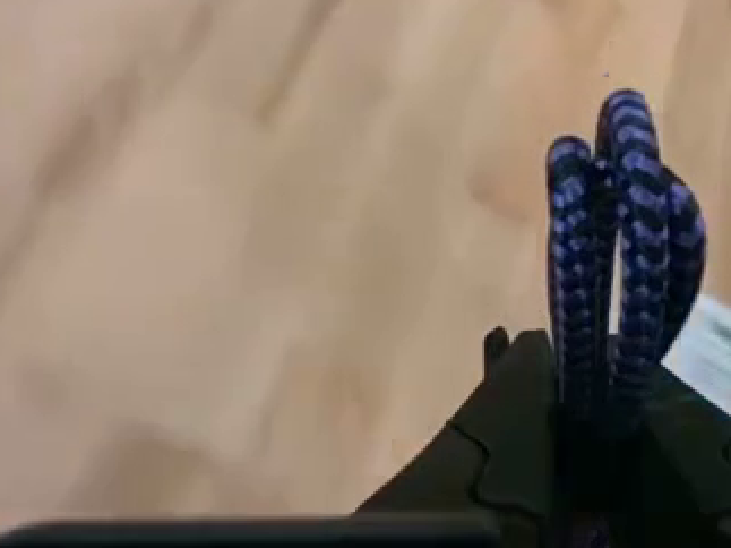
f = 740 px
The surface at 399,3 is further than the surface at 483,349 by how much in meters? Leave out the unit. 0.054
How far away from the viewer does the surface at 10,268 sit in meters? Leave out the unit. 0.283
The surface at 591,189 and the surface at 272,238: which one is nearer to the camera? surface at 591,189
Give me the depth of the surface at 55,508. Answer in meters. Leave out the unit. 0.262
